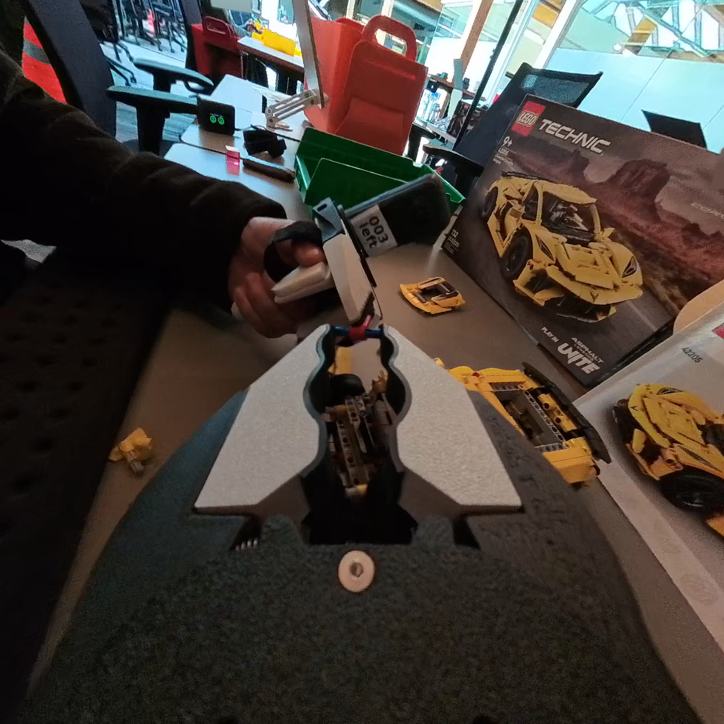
> Out of pixel (177, 294) and pixel (92, 159), which one is the farther away?
pixel (177, 294)
> Estimate the distance between the camera and pixel (83, 475). Use cm.
approx. 17.3 centimeters
> Of pixel (60, 385) and pixel (224, 130), which is a longer way from the camera?
pixel (224, 130)
